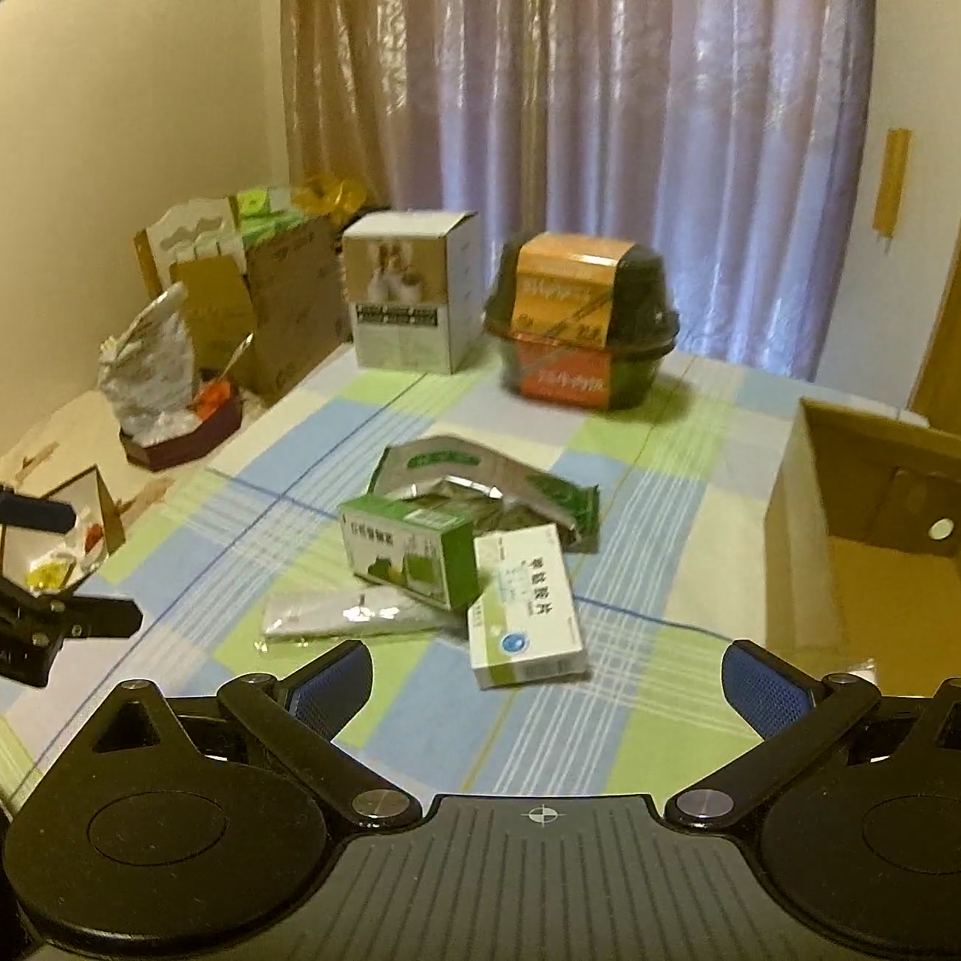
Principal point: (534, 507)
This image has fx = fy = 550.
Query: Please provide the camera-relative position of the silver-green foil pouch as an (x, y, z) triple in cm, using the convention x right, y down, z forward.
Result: [-5.3, -2.2, 41.4]
